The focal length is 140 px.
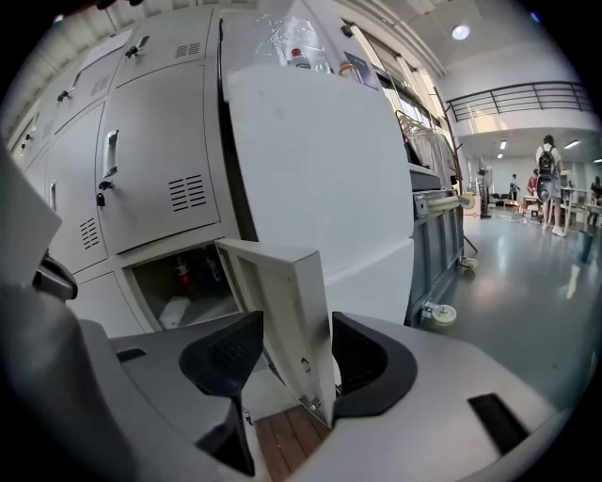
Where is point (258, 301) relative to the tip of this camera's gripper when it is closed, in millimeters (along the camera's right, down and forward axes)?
(-40, 14, 40)

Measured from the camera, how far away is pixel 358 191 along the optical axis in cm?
31.6

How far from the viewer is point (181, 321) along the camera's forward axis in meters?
0.316

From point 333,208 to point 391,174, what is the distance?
0.238 m

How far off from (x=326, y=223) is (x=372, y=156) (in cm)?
22.8

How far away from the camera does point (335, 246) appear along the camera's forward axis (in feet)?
1.024

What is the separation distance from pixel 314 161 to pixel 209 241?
0.886ft

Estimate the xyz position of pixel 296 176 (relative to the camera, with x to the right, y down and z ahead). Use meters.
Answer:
(-0.008, -0.123, 0.258)

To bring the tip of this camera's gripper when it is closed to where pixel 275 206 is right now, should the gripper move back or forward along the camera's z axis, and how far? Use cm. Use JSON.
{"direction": "forward", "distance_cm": 14.6}

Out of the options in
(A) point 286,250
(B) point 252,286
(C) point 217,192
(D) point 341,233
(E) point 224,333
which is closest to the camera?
(E) point 224,333

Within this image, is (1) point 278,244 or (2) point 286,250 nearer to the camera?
(2) point 286,250

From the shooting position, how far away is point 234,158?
0.224 meters

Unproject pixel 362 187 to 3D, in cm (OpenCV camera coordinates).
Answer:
(15.0, -12.9, 31.8)

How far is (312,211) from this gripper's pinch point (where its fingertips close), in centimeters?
20.9

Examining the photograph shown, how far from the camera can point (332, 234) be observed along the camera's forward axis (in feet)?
1.001

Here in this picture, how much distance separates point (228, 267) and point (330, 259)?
0.723 ft

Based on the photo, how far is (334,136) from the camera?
0.892 feet

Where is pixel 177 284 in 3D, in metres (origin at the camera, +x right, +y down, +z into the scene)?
(-0.514, 0.184, 0.469)

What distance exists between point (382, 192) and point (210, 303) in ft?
2.067

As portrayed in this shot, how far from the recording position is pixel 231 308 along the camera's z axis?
1.233 feet

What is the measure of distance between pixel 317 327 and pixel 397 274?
0.426 meters

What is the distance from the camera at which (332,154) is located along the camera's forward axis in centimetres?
27.7

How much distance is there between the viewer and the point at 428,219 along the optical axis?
1.817ft

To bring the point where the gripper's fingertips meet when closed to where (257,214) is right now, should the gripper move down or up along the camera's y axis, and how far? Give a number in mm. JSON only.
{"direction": "up", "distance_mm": 100}

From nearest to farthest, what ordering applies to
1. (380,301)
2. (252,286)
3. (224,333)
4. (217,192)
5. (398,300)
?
1. (224,333)
2. (252,286)
3. (217,192)
4. (380,301)
5. (398,300)

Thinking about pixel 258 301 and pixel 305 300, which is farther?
pixel 258 301
